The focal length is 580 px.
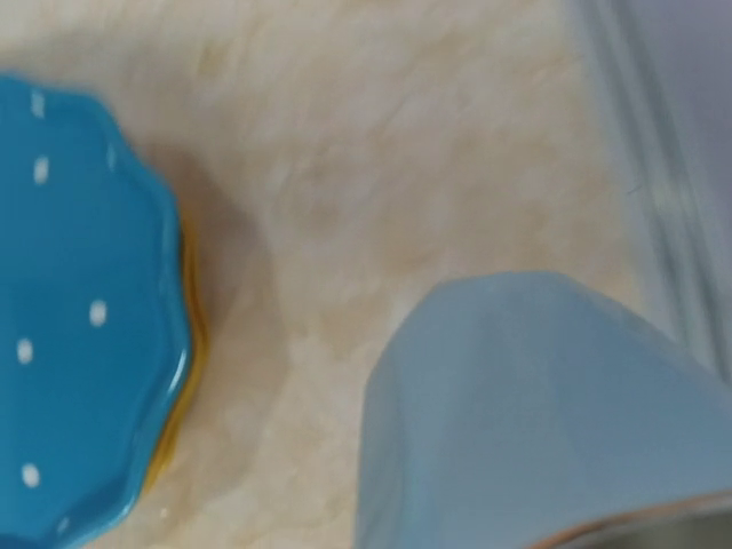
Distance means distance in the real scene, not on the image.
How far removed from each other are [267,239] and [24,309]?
0.340 feet

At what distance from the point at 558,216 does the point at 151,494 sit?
0.725ft

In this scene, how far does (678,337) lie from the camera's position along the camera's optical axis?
0.256 metres

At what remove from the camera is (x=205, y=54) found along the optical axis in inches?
10.31

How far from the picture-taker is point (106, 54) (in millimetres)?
259

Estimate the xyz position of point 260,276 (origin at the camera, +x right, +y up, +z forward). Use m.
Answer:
(-0.043, 0.000, 0.250)

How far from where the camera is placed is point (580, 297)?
0.258m

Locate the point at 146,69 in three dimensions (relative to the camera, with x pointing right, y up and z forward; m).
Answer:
(-0.101, 0.098, 0.259)

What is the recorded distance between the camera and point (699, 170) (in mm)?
261

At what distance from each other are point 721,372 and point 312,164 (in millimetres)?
216

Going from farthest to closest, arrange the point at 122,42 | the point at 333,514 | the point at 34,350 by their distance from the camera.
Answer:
1. the point at 122,42
2. the point at 333,514
3. the point at 34,350

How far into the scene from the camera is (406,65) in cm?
26.6

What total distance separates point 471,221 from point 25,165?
18.8 cm

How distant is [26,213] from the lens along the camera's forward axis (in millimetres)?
202

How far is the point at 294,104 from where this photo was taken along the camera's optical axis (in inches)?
10.26

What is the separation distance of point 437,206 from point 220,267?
0.326 ft

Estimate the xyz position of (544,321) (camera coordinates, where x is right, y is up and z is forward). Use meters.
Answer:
(0.058, -0.015, 0.178)

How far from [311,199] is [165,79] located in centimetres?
9.2

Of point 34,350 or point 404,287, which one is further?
point 404,287

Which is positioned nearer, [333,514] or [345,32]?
[333,514]

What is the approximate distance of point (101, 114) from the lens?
0.191 metres

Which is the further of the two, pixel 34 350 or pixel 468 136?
pixel 468 136

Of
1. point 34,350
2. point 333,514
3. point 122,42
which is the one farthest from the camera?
point 122,42
